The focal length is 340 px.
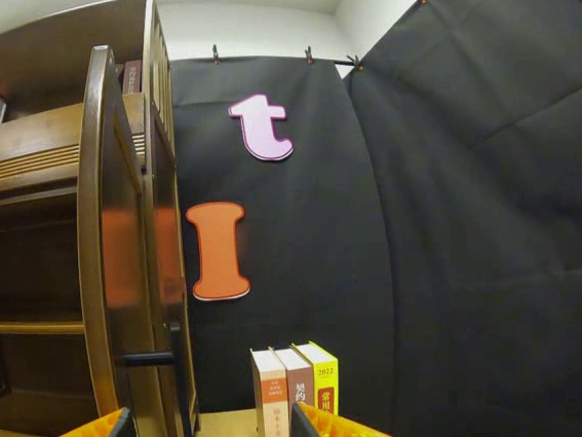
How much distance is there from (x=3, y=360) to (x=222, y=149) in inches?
41.98

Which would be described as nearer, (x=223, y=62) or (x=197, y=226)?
(x=197, y=226)

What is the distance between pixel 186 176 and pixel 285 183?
1.086 feet

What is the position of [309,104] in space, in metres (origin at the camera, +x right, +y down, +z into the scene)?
(0.095, -0.513, 1.248)

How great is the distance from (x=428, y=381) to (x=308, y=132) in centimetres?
103.8

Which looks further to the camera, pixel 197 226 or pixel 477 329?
pixel 197 226

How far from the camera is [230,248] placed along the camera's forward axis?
3.222ft

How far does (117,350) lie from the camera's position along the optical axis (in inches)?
5.23

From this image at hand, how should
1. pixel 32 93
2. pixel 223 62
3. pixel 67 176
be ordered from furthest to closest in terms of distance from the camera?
pixel 223 62, pixel 32 93, pixel 67 176

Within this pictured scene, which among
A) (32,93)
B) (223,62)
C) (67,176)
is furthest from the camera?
(223,62)

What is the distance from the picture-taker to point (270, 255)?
101.2 cm

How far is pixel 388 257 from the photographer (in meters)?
1.084

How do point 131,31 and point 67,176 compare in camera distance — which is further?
point 131,31

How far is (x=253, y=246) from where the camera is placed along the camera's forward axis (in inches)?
39.77

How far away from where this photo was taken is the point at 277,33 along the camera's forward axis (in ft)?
6.322

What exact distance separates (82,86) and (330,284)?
45.08 inches

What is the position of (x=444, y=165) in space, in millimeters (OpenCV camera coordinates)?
(480, -193, 922)

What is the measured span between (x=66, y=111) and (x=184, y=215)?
23.36 inches

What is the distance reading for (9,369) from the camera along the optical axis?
1.938ft

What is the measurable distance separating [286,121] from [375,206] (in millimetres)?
469

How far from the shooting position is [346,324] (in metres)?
0.988

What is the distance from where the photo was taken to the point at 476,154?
2.689ft

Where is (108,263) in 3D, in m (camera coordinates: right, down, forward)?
(-0.089, 0.024, 0.142)
